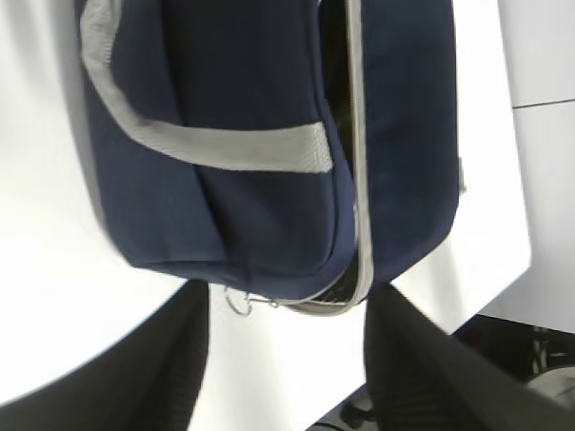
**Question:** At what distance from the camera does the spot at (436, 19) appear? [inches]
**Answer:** 9.4 inches.

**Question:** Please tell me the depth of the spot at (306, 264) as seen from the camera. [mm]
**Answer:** 221 millimetres.

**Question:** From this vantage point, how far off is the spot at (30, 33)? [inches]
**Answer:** 11.2 inches.

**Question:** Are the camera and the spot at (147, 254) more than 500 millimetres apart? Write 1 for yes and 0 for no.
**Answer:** 0

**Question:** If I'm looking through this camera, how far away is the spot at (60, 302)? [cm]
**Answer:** 30.2 centimetres.

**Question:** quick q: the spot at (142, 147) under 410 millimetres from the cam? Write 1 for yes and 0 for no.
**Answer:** 1

